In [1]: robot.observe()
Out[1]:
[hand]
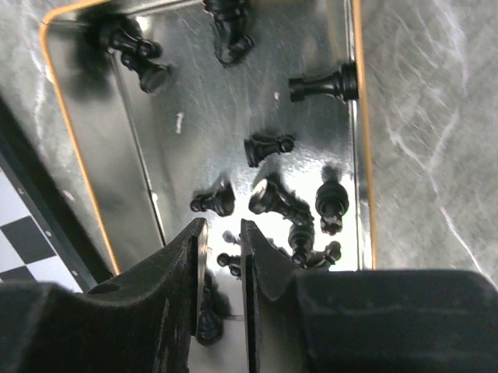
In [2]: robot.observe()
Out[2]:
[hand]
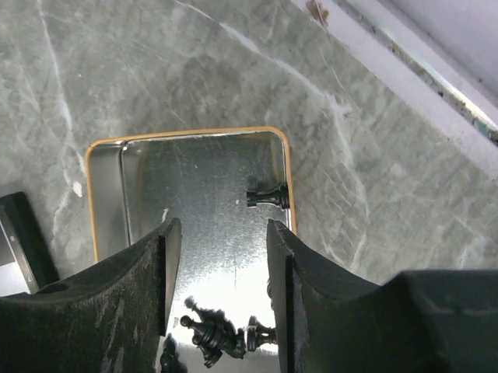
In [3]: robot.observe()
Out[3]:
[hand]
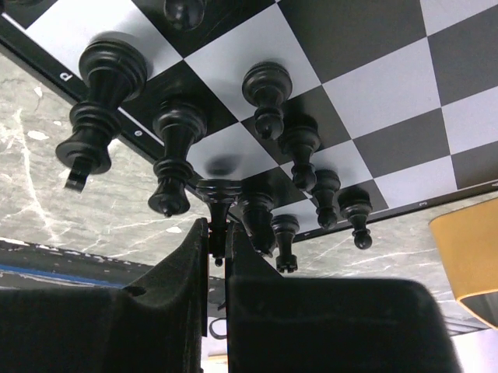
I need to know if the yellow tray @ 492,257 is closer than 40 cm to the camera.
yes

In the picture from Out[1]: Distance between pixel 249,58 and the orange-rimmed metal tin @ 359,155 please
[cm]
7.1 cm

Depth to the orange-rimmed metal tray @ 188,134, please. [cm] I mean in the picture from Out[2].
22.5 cm

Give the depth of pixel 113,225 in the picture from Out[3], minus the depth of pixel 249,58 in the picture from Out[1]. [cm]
6.6 cm

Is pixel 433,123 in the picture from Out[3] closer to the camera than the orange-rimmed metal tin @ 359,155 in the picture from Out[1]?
yes

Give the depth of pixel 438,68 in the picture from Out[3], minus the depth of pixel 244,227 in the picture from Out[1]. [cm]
-3.1 cm

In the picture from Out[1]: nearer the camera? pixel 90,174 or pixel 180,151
pixel 90,174

